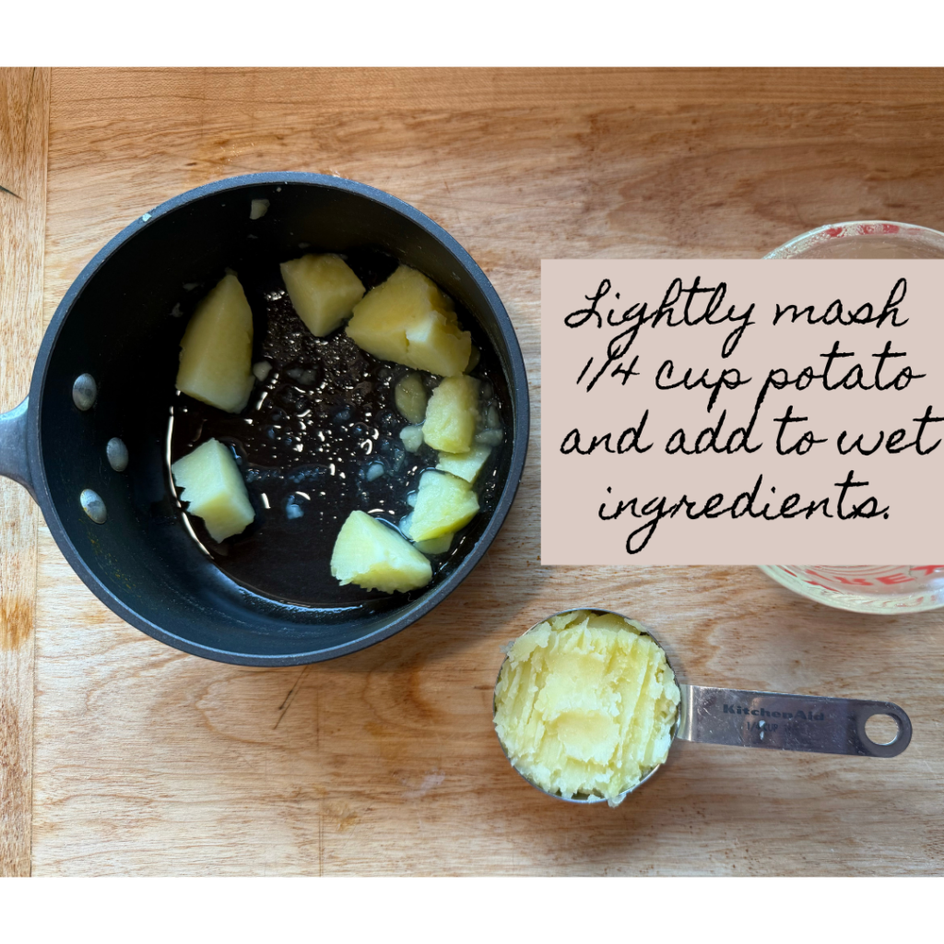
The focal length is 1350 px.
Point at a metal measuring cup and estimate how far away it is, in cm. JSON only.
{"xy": [758, 722], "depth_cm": 46.2}
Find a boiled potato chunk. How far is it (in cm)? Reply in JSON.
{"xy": [219, 349], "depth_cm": 49.8}
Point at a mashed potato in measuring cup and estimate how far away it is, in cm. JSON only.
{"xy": [585, 704], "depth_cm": 46.8}
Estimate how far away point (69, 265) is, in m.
0.501
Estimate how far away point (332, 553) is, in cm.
49.8
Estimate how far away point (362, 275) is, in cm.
50.8
